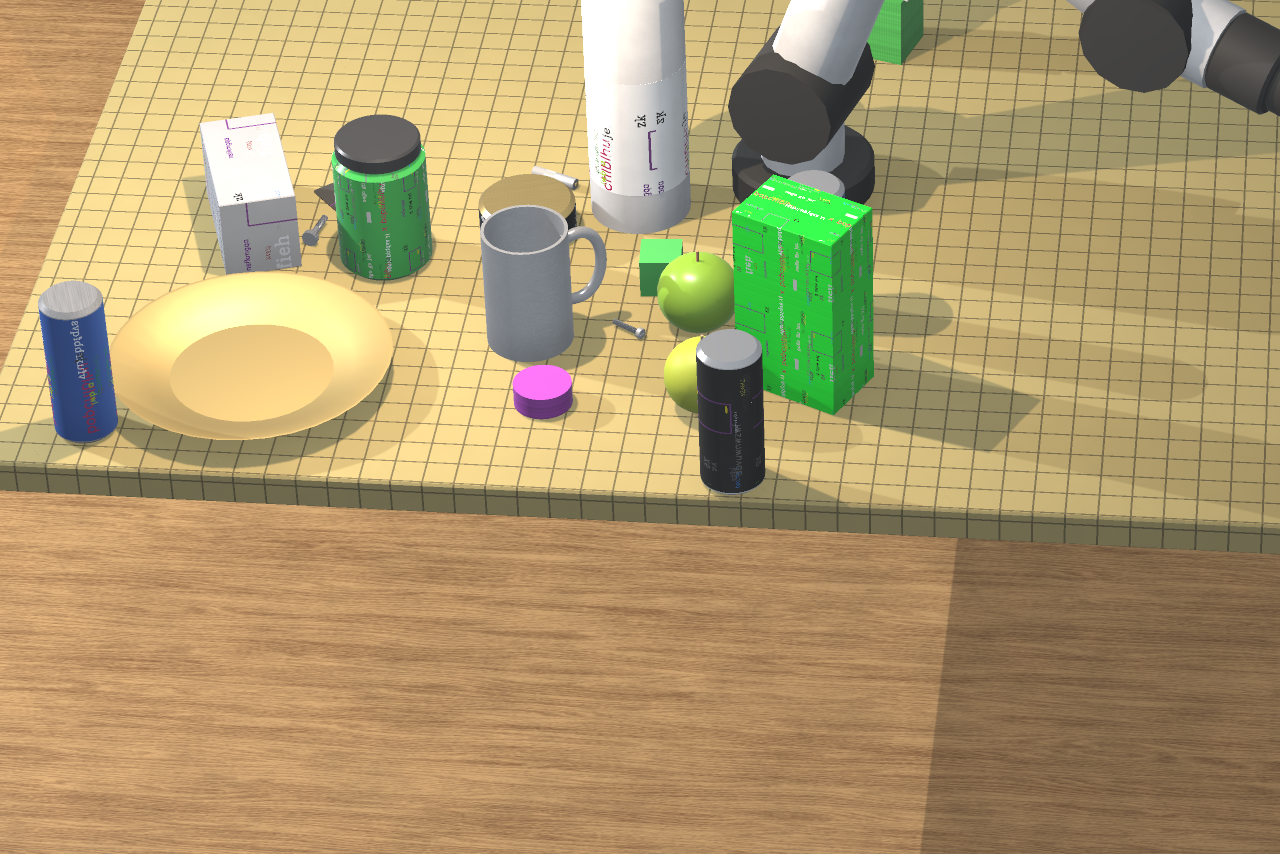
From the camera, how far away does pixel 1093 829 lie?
4.477 meters

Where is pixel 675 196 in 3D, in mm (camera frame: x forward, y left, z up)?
(4212, -31, 202)

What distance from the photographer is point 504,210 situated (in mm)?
4061

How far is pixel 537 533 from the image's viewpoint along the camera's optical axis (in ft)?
15.955

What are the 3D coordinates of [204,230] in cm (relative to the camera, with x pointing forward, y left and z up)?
(424.9, 38.4, 17.3)

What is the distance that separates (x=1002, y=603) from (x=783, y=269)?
2.937 feet

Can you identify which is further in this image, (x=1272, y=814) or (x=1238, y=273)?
(x=1272, y=814)

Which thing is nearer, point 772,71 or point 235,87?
point 772,71

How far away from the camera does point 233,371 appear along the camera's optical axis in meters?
4.071

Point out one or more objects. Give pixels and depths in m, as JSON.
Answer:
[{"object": "cube", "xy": [656, 262], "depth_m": 4.122}, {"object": "jar", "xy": [381, 197], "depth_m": 4.118}]

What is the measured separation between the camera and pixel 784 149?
4187 mm

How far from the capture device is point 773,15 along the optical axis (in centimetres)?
450.0

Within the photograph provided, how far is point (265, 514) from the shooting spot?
16.090 feet

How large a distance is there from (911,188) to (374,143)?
0.489 m

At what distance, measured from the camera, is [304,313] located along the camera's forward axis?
4126 mm

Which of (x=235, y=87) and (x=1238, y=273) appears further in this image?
(x=235, y=87)

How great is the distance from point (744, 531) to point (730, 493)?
94.4 centimetres

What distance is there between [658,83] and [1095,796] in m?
0.852
